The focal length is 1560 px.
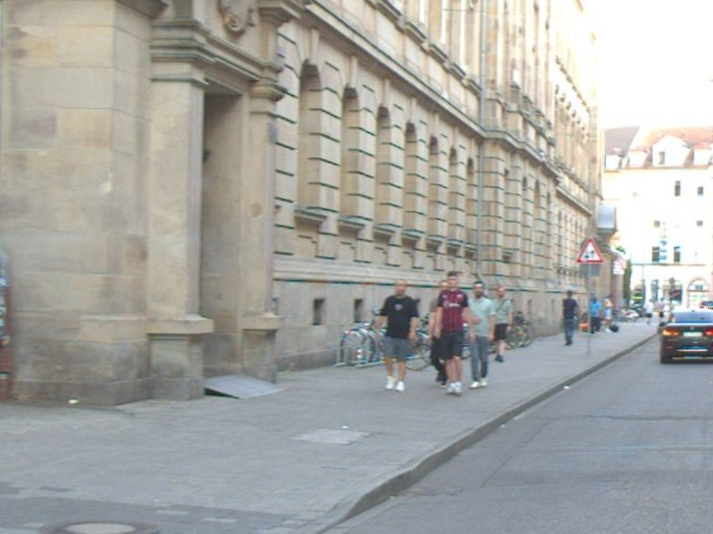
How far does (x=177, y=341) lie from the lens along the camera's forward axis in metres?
19.9

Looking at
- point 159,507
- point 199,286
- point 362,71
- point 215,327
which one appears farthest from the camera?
point 362,71

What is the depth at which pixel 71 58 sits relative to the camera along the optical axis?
1895cm

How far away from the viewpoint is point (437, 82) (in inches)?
1709

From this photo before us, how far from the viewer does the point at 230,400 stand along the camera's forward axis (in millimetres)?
20253

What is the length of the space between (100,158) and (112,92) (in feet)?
2.49

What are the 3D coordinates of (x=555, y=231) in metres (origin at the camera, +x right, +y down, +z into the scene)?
(9.87, -1.70, 76.93)

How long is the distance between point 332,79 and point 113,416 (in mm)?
15284

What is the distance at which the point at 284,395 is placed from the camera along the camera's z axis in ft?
70.7

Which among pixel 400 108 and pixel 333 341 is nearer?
pixel 333 341

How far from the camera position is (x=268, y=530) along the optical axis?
429 inches

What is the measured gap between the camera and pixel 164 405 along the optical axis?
1907 centimetres

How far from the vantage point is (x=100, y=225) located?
18851 millimetres

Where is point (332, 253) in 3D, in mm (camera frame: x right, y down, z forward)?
(-475, -261, 31941)

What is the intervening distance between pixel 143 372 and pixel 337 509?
8085mm

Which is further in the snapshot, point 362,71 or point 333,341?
point 362,71

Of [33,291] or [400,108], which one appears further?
[400,108]

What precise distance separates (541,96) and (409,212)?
2413 centimetres

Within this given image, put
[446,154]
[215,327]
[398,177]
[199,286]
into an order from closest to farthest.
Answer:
[199,286] → [215,327] → [398,177] → [446,154]

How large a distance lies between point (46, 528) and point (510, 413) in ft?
38.3

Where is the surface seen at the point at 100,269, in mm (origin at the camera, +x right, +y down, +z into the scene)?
(-2982, 26, 18835)

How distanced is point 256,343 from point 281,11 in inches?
184

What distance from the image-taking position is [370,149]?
3529 cm
